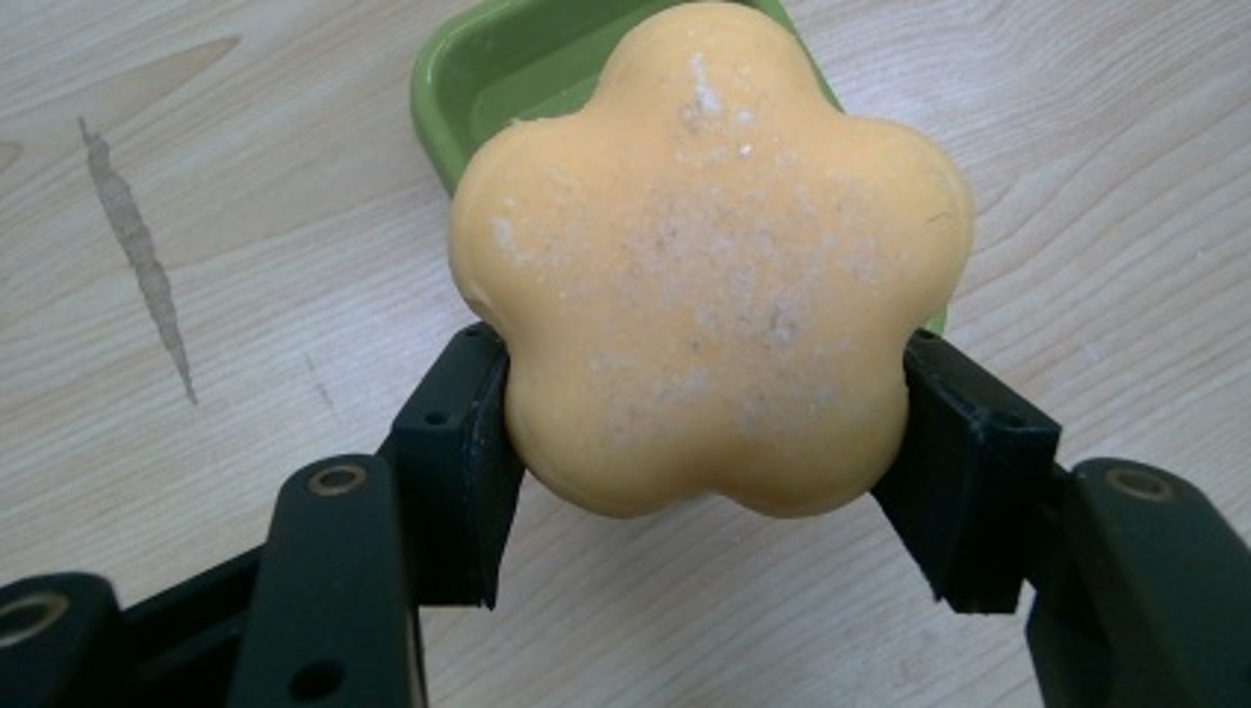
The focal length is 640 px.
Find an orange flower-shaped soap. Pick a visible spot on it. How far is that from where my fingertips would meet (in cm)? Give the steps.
Where the fingertips would meet: pixel (680, 396), depth ≈ 11.4 cm
Orange flower-shaped soap: pixel (709, 231), depth ≈ 7.5 cm
Forward = object depth - fingertip depth = 7.5 - 11.4 = -3.9 cm
Right of the fingertips ≈ 0.0 cm
Down from the fingertips ≈ -2.2 cm
Distance = sqrt(forward^2 + right^2 + down^2) = sqrt((-3.9)^2 + 0.0^2 + (-2.2)^2) = 4.5 cm
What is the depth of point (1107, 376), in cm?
18.2
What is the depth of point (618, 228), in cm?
7.6
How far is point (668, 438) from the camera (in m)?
0.077
